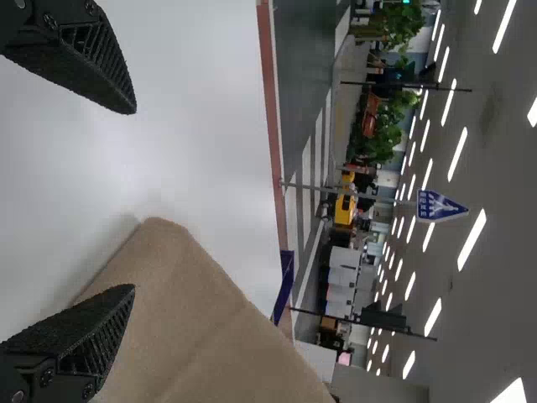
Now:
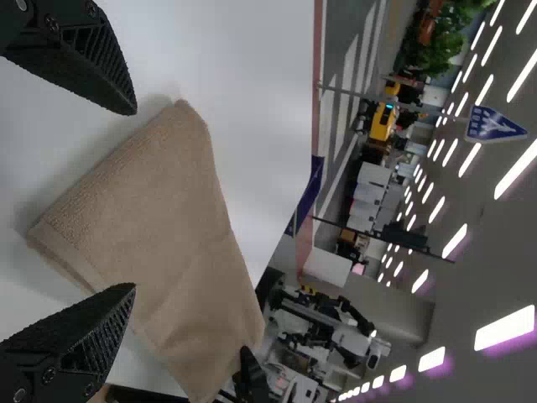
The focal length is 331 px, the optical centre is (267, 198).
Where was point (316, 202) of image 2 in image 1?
[292, 293]
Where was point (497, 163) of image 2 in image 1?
[454, 235]
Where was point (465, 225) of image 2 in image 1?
[439, 299]
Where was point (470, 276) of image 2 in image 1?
[455, 352]
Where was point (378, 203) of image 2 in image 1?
[353, 285]
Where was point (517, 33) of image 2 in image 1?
[442, 124]
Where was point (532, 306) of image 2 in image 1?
[520, 379]
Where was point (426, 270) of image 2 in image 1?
[413, 352]
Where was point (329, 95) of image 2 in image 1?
[291, 191]
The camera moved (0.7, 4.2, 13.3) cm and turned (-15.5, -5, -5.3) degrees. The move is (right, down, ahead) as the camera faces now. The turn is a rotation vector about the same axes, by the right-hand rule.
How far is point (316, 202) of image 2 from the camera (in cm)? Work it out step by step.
In image 1: (292, 293)
Lens distortion: small
Corrected for the turn = (292, 293) rotated by (15.5, 5, 5.3) degrees = (315, 205)
Disparity in y = 205 − 202 = 3 px, too small to triangulate
Depth by eye ≈ 595.8 cm
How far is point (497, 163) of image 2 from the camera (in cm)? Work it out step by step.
In image 1: (454, 235)
Lens distortion: small
Corrected for the turn = (454, 235) rotated by (15.5, 5, 5.3) degrees = (494, 164)
Disparity in x = 494 − 497 = -3 px, too small to triangulate
Depth by eye ≈ 564.9 cm
